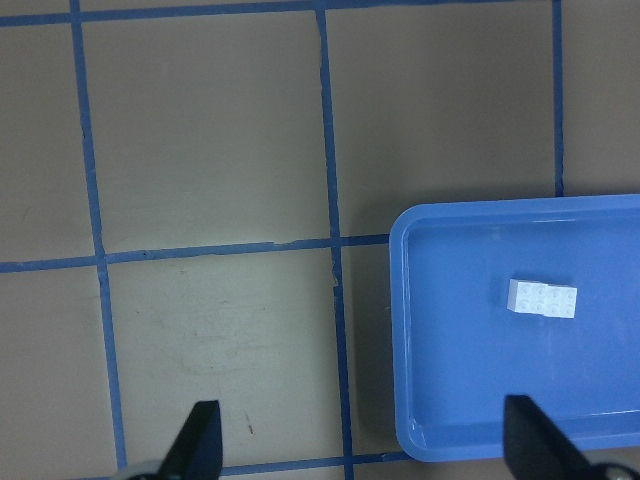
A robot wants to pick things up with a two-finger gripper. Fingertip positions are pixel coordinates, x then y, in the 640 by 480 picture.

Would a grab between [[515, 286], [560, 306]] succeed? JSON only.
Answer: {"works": false, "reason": "too_narrow"}

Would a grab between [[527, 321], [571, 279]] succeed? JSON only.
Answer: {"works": true}

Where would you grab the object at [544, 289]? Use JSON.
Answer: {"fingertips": [[534, 321], [541, 271]]}

